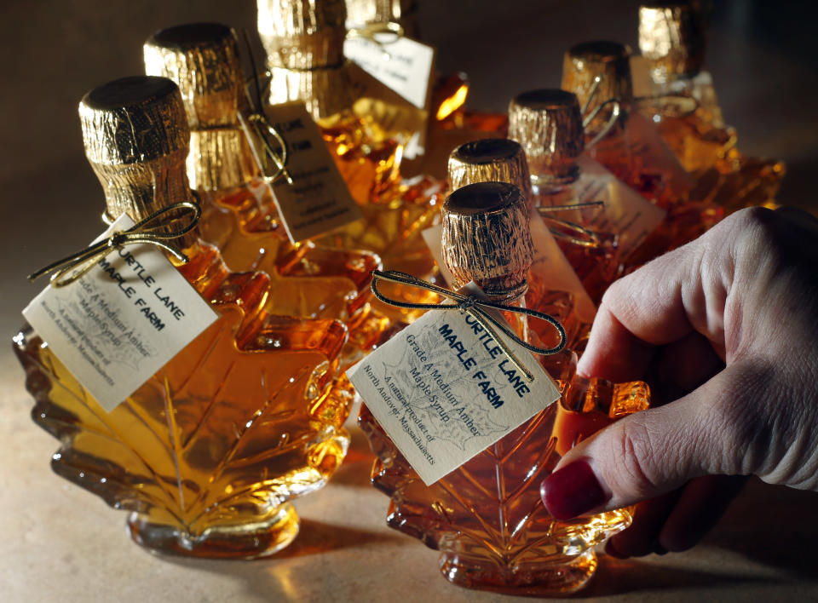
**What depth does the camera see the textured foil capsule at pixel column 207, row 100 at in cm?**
Approx. 40.1 cm.

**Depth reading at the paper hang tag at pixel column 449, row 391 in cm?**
Approx. 33.3 cm.

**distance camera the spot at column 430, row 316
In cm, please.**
Approx. 33.4 cm.

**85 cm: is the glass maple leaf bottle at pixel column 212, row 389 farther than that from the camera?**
No.

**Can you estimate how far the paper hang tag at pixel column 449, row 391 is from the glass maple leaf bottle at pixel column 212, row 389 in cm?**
Approx. 8.0 cm.

